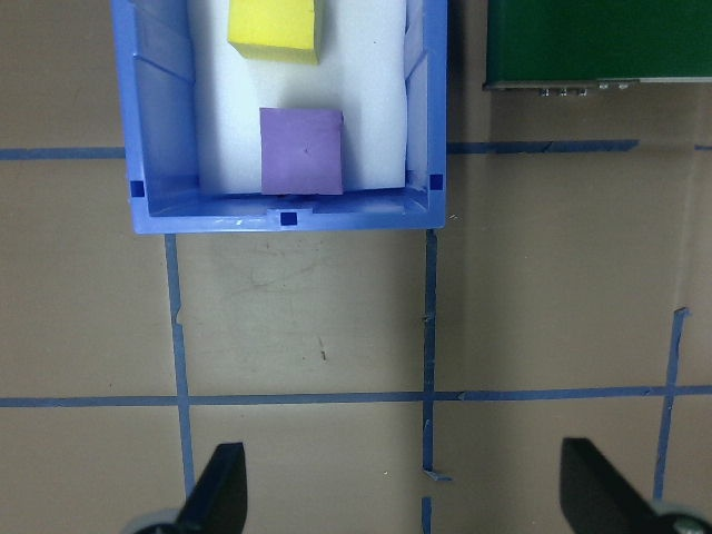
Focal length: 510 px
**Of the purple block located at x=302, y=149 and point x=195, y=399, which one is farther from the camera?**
point x=195, y=399

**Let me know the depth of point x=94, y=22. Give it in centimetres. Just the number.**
43.7

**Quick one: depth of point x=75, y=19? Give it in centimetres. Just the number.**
43.6

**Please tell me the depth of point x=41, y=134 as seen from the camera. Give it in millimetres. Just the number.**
456

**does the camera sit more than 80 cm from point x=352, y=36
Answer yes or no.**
no

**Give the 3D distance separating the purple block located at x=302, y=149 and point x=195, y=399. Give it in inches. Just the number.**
11.0

